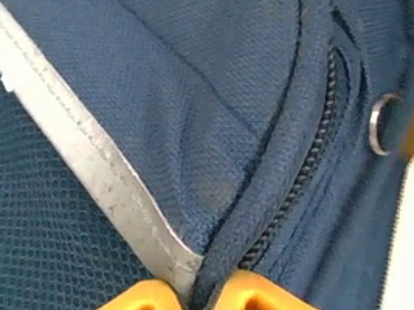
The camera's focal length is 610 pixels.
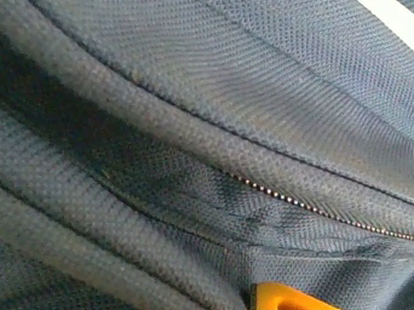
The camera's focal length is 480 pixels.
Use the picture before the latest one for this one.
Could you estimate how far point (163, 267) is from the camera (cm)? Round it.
10 centimetres
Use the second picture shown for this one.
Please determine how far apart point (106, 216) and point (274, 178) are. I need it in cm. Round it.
3 centimetres
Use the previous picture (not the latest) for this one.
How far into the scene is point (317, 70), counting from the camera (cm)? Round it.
11 centimetres
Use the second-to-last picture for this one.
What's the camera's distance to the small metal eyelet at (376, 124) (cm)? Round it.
12 centimetres
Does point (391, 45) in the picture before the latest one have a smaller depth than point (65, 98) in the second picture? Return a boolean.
false
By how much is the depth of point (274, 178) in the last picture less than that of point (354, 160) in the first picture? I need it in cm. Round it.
4 centimetres
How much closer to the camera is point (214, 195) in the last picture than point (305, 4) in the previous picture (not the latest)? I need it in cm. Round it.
2 centimetres
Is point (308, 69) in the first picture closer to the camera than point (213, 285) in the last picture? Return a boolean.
false
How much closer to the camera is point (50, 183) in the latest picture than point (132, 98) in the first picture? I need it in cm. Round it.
5 centimetres
